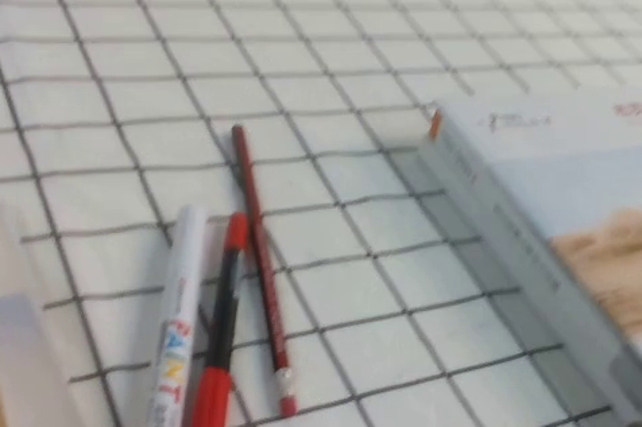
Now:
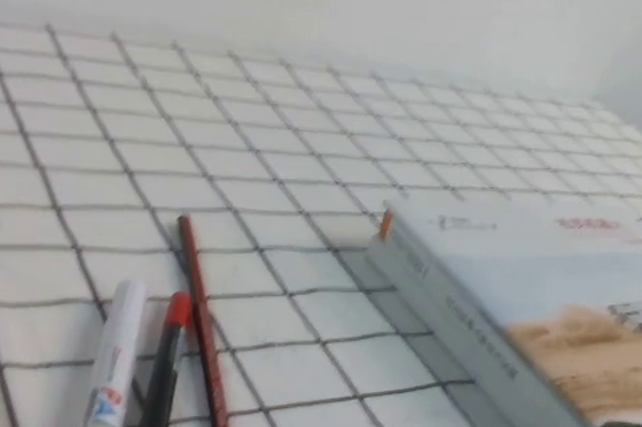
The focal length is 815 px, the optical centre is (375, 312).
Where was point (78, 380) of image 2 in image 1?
[150, 308]
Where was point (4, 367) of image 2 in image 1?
[82, 298]
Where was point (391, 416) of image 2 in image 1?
[438, 331]
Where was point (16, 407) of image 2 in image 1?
[97, 338]
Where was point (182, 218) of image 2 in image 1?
[236, 128]
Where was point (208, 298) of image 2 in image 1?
[263, 215]
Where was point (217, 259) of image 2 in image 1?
[271, 171]
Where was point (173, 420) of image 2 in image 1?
[236, 345]
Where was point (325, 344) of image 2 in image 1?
[376, 257]
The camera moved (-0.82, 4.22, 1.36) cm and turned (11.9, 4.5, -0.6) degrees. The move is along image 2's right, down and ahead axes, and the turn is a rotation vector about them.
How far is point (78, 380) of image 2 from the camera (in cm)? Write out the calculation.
In image 1: (150, 308)
Lens distortion: small
Corrected for the turn = (150, 308) rotated by (-11.9, -4.5, 0.6) degrees = (73, 479)
Disparity in y = 479 − 380 = 99 px
Pixels from centre = 479 − 312 = 167 px
Depth = (focal length × move down − pixels from centre × move ahead) / disparity = (815 × 4.22 − 167 × 1.36) / 99 = (3439.3 − 227.12) / 99 = 3212.18 / 99 = 32.4 cm
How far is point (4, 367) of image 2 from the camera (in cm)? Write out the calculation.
In image 1: (82, 298)
Lens distortion: small
Corrected for the turn = (82, 298) rotated by (-11.9, -4.5, 0.6) degrees = (0, 468)
Disparity in y = 468 − 367 = 101 px
Pixels from centre = 468 − 312 = 156 px
Depth = (focal length × move down − pixels from centre × move ahead) / disparity = (815 × 4.22 − 156 × 1.36) / 101 = (3439.3 − 212.16) / 101 = 3227.14 / 101 = 32.0 cm
